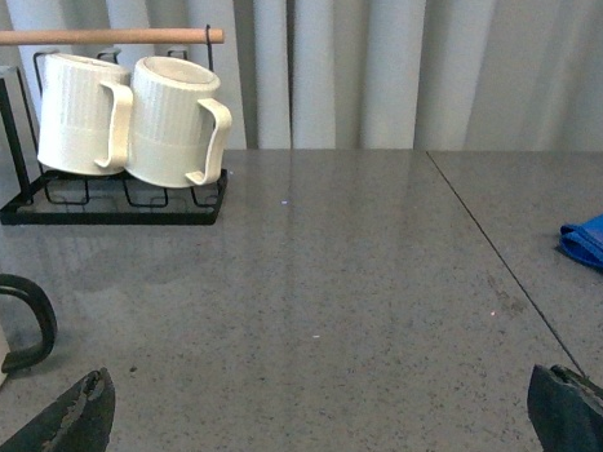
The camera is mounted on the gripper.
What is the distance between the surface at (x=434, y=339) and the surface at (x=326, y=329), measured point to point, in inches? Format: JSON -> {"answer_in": 3.0}
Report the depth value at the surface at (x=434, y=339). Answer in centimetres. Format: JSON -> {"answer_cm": 36.3}
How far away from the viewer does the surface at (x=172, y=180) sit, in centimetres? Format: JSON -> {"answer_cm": 47.8}
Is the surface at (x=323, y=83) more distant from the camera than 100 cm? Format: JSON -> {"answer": false}
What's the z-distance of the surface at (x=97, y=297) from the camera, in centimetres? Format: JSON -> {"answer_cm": 39.9}
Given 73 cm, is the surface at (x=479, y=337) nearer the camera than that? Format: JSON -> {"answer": true}
